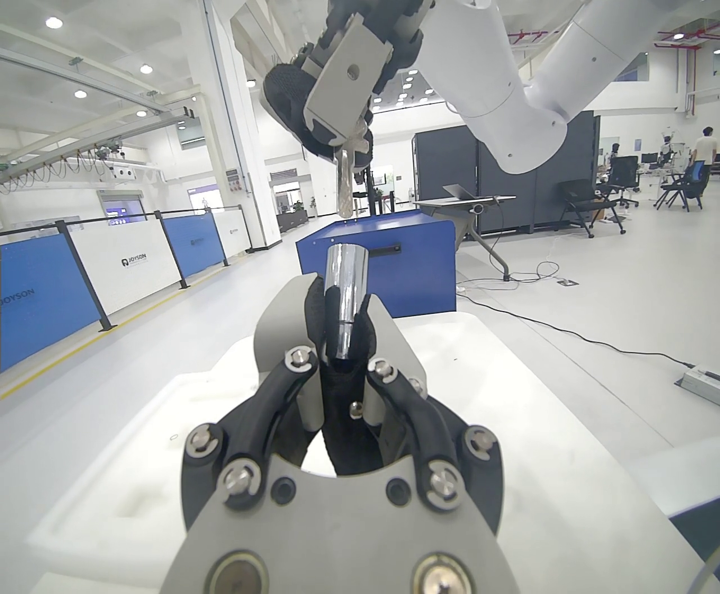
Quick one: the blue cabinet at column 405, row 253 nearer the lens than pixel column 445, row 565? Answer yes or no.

no

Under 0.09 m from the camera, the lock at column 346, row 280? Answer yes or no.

no

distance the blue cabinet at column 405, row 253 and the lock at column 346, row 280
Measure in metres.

0.582 m

